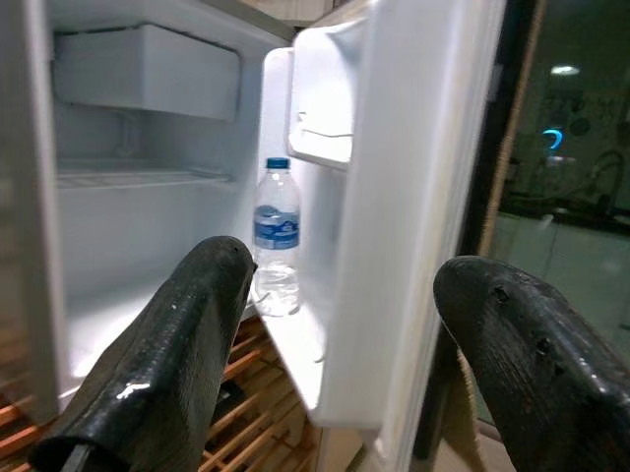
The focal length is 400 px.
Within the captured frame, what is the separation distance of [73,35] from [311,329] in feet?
1.620

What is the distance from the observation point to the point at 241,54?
0.587 m

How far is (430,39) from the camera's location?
26.6cm

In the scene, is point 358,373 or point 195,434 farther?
point 358,373

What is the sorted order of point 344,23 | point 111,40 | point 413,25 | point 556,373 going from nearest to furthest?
point 556,373 → point 413,25 → point 344,23 → point 111,40

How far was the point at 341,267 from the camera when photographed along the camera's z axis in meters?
0.292

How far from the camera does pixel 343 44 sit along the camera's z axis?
0.392m

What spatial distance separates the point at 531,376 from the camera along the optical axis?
65mm

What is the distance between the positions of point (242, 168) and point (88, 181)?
0.228 meters

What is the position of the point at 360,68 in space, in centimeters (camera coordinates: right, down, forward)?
(3.3, -10.9, 26.6)

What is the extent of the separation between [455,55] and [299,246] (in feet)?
1.069

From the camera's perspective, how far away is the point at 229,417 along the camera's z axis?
578 millimetres

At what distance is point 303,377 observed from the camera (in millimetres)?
396

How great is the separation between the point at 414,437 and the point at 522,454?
288 millimetres

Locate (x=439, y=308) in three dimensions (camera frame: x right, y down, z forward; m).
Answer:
(0.033, 0.020, 0.102)

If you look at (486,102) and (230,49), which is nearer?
(486,102)

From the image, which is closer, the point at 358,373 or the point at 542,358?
the point at 542,358

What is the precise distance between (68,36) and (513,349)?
0.641m

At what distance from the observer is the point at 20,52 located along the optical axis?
0.299m

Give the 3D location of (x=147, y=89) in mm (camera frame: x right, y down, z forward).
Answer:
(-209, -178, 501)

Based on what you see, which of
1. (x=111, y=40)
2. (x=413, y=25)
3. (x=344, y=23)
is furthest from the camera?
(x=111, y=40)

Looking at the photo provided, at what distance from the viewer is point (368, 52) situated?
0.262m

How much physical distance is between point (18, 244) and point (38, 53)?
161 mm
